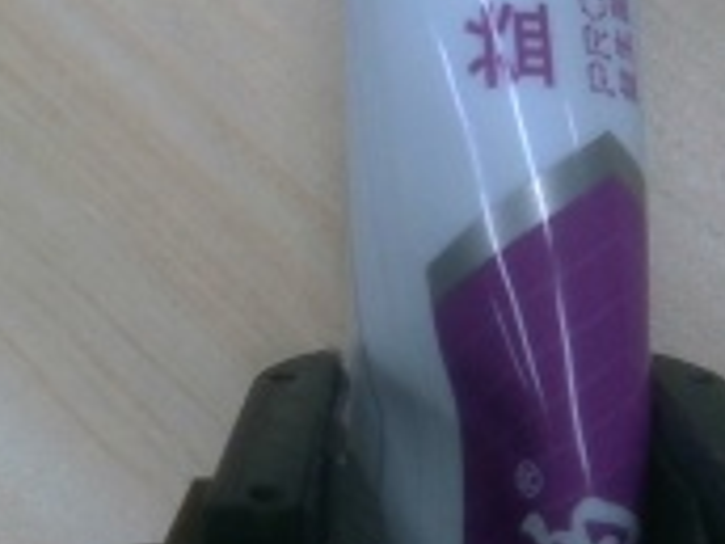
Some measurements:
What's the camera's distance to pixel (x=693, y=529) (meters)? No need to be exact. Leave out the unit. 0.07
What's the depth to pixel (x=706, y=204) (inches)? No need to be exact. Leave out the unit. 5
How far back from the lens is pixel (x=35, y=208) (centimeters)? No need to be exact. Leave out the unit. 13
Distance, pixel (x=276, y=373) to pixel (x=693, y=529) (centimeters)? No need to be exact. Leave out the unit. 4
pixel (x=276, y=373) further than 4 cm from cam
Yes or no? yes
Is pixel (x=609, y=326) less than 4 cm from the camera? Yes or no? no
